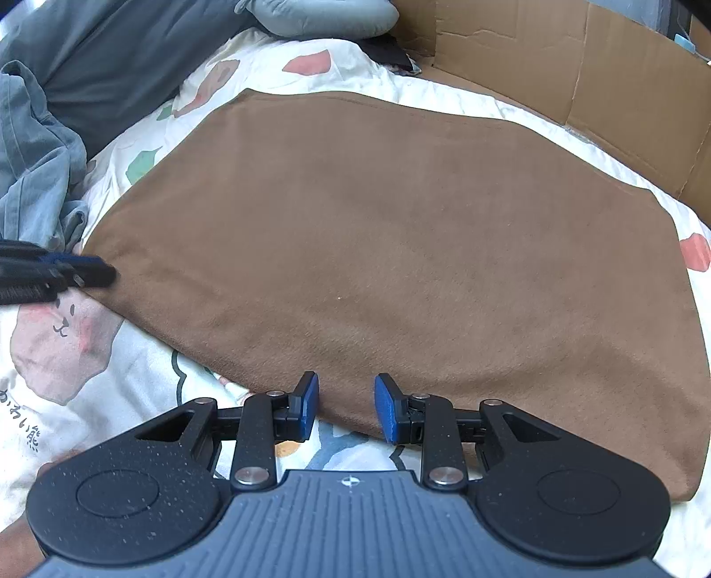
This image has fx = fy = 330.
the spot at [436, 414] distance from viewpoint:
8.6 centimeters.
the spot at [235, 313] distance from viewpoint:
20.5 centimeters.
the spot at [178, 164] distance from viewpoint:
31.4 centimeters.
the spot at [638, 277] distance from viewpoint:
18.9 centimeters.
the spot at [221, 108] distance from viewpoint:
36.2 centimeters.
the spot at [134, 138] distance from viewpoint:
42.0 centimeters.
